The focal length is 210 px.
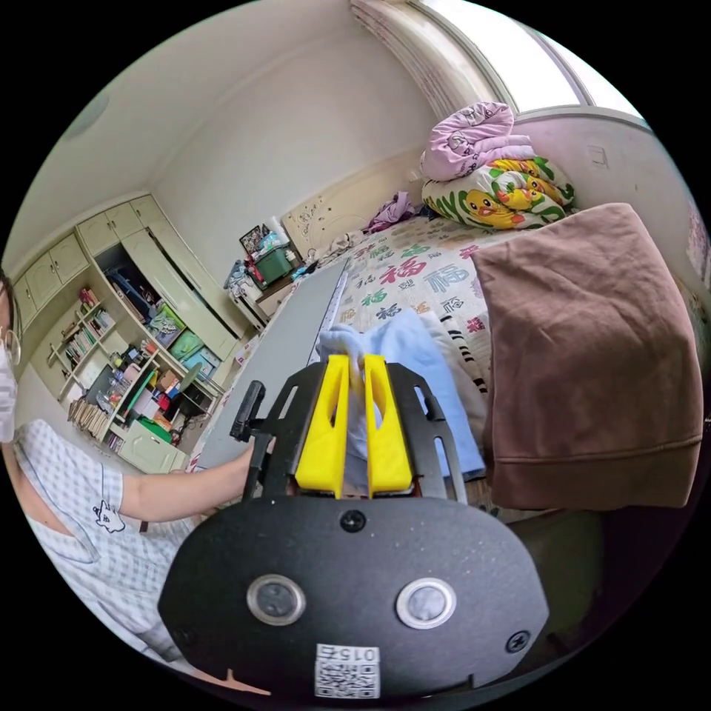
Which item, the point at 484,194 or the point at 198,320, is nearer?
the point at 484,194

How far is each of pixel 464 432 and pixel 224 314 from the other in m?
3.98

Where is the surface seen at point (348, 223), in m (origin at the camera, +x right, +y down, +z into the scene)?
(-0.122, -1.767, 2.306)

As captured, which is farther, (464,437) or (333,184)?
(333,184)

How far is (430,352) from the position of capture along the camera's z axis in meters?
0.47

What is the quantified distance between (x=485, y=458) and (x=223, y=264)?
3.98 meters

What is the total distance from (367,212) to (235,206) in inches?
77.12

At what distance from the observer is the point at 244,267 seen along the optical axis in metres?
2.57

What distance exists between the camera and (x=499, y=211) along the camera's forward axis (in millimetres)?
751

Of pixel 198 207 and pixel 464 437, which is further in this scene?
pixel 198 207

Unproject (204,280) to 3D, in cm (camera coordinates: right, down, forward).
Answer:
(-264.4, -142.1, 285.5)

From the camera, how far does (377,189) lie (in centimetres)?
201.2

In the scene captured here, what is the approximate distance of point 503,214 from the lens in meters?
0.76

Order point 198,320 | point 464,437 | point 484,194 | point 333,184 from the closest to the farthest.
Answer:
point 464,437, point 484,194, point 333,184, point 198,320

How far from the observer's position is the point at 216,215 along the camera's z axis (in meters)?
2.29

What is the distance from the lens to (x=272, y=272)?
2.59 meters

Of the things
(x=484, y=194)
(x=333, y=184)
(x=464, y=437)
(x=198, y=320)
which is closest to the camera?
(x=464, y=437)

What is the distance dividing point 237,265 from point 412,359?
3.17m

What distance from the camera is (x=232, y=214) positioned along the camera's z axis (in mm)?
2307

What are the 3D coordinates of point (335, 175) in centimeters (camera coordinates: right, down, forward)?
(-27.6, -233.0, 196.8)

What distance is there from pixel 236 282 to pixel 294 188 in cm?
151.2

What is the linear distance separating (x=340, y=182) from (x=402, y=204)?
90.9cm

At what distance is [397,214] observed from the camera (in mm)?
1869
